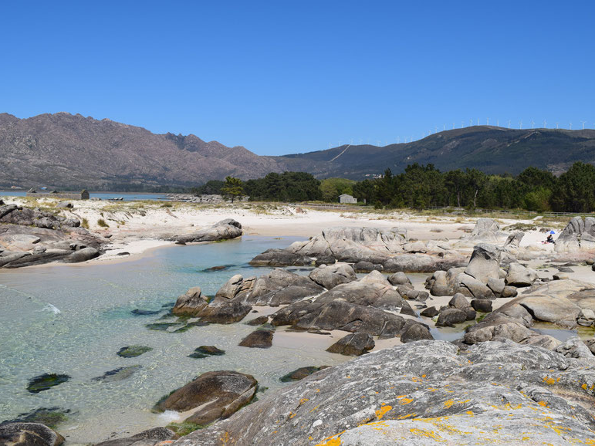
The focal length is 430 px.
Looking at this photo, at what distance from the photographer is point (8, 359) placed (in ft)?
45.4

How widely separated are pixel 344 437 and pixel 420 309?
16.8 metres

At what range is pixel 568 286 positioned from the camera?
19.3 m

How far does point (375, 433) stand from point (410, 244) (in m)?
33.5

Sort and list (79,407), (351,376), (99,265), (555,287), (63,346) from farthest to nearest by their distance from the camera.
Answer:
(99,265)
(555,287)
(63,346)
(79,407)
(351,376)

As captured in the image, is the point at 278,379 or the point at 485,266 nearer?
the point at 278,379

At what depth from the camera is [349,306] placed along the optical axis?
17.8 metres

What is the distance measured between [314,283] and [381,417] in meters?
18.8

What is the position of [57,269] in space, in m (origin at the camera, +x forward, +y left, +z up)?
(30.09, 16.79, -3.27)

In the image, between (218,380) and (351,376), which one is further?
(218,380)

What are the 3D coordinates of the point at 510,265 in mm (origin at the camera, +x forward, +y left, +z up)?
(24941, -12107, -2400)

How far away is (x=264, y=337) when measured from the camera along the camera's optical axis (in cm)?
1583

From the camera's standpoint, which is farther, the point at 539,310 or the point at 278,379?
the point at 539,310

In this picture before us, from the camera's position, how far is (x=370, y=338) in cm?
1520

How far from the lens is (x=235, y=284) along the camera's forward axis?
2204 cm

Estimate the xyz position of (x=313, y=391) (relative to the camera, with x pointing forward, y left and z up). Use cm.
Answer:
(643, -24, -250)

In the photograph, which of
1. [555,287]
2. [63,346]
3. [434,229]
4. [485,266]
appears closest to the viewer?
[63,346]

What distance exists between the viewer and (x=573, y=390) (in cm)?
574

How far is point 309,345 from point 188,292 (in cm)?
760

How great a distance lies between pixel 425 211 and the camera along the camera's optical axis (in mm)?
79559

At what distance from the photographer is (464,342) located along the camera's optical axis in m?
14.8

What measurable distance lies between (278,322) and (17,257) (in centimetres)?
2328

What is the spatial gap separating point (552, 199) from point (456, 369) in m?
79.6
